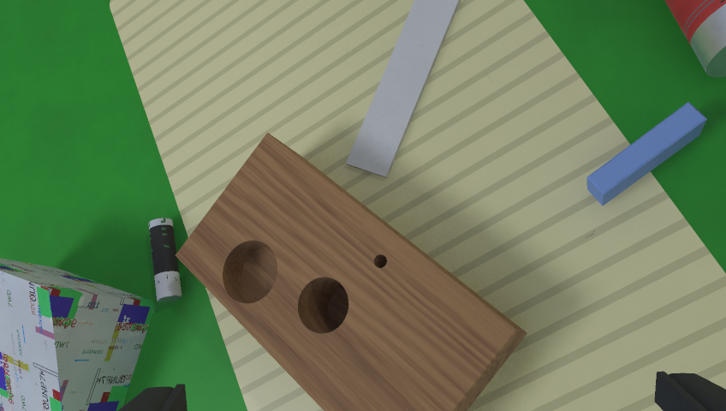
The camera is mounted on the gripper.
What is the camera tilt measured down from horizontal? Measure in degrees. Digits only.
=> 64
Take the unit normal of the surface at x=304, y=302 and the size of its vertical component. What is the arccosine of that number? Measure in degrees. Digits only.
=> 90
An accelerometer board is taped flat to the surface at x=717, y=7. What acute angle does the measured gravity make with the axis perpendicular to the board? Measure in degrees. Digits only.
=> 42
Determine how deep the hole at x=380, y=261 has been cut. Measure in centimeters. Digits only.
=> 1.2
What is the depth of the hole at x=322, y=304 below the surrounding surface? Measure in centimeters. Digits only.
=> 3.4
